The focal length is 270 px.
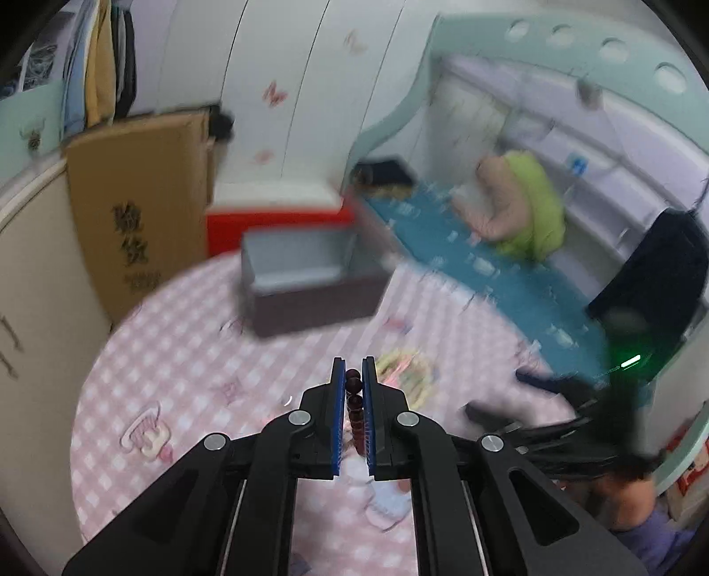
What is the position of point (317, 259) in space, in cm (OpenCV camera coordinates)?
(-4.9, -4.8, 34.5)

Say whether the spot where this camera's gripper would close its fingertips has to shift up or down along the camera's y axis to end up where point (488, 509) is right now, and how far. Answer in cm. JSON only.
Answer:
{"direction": "down", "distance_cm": 2.1}

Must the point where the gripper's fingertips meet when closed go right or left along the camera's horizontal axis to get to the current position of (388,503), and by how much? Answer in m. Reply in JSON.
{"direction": "right", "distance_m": 0.026}

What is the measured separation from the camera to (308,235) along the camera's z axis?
311 mm

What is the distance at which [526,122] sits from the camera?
1.452 metres

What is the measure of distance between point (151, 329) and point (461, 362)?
0.348 meters

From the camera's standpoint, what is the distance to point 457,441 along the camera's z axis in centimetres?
7.3

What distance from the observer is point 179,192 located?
630 millimetres

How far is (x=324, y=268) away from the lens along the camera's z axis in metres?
0.360

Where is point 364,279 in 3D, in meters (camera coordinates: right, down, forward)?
(0.008, -0.017, 0.266)

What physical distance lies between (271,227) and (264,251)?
3.344 ft

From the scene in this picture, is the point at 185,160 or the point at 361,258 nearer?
the point at 361,258

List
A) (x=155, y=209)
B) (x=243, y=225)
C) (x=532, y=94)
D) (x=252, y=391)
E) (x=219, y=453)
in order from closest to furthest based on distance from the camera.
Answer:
(x=219, y=453)
(x=252, y=391)
(x=155, y=209)
(x=243, y=225)
(x=532, y=94)

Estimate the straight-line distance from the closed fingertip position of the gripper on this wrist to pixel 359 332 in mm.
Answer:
170

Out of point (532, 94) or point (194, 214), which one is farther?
point (532, 94)

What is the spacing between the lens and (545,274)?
1350 mm

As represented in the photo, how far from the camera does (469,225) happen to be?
4.760ft

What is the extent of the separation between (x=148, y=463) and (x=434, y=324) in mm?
345

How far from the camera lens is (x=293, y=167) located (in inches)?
55.68

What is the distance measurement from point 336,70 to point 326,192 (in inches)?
27.87

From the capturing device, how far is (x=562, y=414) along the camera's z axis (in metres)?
0.268

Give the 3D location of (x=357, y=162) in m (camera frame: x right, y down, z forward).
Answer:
(0.007, -0.769, 1.440)

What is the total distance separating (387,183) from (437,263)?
1.989ft

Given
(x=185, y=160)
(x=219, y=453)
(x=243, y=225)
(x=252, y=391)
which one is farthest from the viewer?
(x=243, y=225)

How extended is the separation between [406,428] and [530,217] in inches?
60.75

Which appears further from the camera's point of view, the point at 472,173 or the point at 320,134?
the point at 472,173

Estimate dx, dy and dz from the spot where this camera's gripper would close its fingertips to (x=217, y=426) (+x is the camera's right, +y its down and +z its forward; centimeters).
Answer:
(-11.3, 7.0, 5.4)
